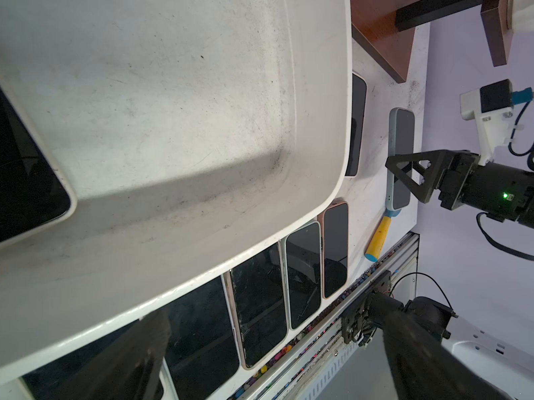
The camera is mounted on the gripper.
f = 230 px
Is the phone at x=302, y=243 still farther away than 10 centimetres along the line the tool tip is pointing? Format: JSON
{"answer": true}
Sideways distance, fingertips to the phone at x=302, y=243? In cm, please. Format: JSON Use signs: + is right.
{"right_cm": 3.5}
